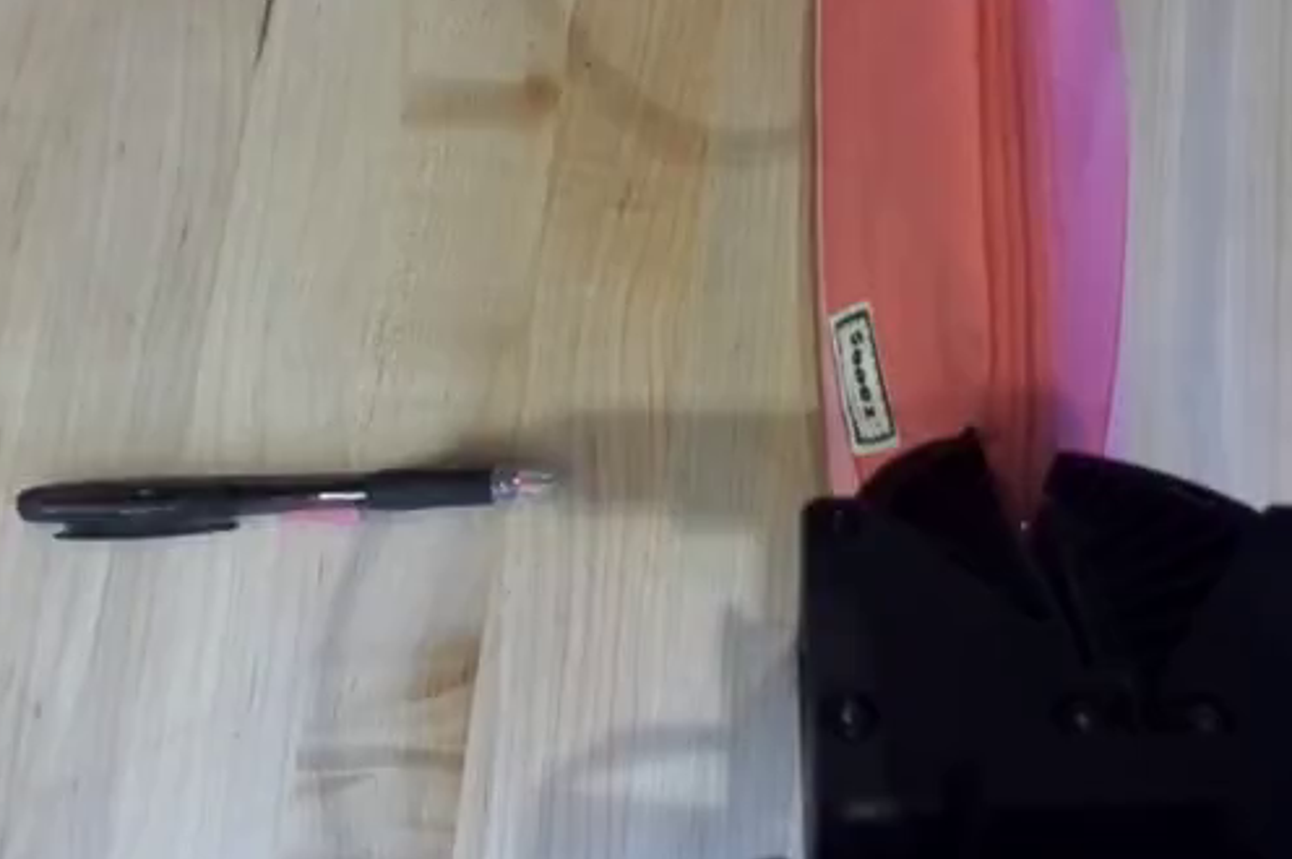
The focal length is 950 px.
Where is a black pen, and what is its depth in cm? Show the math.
Position in the image: (105, 511)
Endpoints: (19, 514), (542, 493)
Apparent size = √((542 − 19)² + (514 − 493)²) = 523 px
Actual size ≈ 13.9 cm
Depth = focal length × actual size ÷ apparent size = 950 × 13.9 ÷ 523 = 25.2 cm
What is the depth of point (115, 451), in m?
0.269
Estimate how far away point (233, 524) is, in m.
0.266
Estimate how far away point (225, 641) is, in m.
0.264
